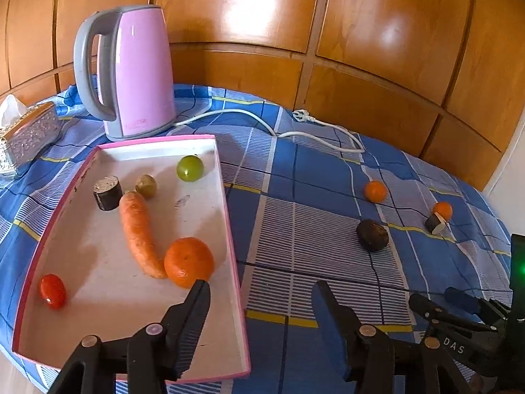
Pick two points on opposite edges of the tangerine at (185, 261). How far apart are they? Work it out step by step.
True size: about 3.7 cm
Edge pixels: (165, 271), (211, 251)
Size in the image = sqrt((211 - 165)^2 + (271 - 251)^2) = 50 px
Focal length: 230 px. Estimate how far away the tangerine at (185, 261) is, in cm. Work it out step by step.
Depth = focal length * true size / size in the image = 230 * 3.7 / 50 = 17.0 cm
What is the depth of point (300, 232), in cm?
24.2
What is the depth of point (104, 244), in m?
0.188
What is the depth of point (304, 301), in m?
0.185
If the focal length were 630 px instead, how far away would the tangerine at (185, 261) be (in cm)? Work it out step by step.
Depth = focal length * true size / size in the image = 630 * 3.7 / 50 = 46.6 cm
